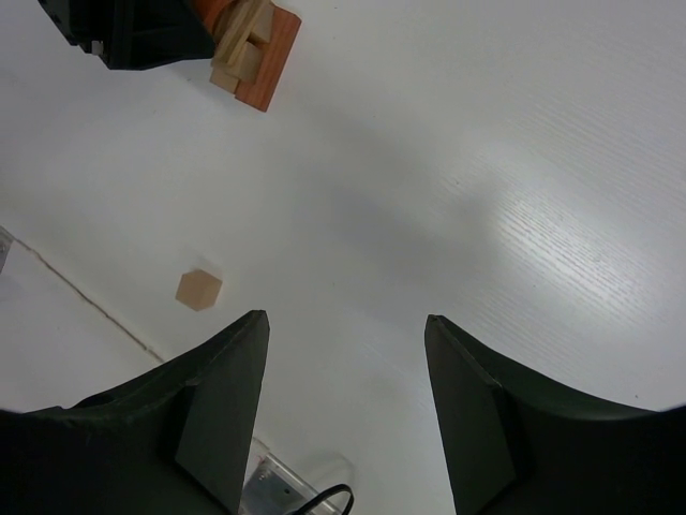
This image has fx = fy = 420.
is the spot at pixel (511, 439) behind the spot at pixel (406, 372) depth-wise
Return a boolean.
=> False
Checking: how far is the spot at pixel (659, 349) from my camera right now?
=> 0.339 m
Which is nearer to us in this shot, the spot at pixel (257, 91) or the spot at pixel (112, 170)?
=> The spot at pixel (257, 91)
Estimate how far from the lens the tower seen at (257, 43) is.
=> 0.379 m
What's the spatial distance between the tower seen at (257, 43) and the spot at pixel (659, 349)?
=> 0.432 m
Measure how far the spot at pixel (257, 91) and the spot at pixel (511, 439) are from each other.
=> 0.390 m
